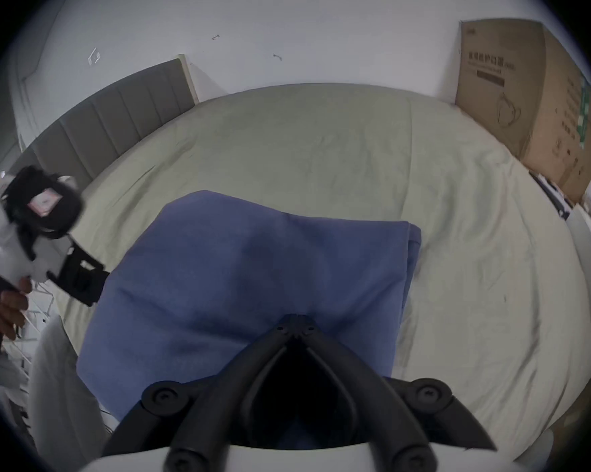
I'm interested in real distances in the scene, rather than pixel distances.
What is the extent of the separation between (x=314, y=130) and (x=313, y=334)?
0.317 meters

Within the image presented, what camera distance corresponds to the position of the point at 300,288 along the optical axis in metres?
0.127

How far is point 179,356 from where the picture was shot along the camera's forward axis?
0.099m

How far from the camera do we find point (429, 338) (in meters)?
0.097

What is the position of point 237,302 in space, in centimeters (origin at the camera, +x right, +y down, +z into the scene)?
(-4.1, 4.7, 12.5)

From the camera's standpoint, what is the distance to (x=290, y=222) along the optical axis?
0.155 metres

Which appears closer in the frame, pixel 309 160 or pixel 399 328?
pixel 399 328

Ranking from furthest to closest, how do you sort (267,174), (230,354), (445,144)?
(445,144)
(267,174)
(230,354)

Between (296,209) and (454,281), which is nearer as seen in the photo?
(454,281)

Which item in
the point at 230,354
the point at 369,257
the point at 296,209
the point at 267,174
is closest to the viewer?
the point at 230,354

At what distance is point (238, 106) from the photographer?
1.777 ft

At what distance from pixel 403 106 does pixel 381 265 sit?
557 mm

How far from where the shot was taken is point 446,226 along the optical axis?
5.84 inches

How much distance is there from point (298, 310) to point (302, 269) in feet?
0.098

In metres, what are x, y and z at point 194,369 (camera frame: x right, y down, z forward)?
(-0.066, 0.087, 0.093)

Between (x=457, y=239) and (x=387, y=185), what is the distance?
94 mm

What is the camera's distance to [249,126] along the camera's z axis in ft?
1.161

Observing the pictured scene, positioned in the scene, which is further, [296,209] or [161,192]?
[161,192]

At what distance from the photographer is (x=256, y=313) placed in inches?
4.72

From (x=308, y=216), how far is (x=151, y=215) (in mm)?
206

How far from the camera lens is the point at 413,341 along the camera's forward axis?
9.9 centimetres

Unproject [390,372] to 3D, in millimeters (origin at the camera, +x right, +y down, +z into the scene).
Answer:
(57, 81, 86)

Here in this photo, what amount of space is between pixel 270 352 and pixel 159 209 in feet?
0.782
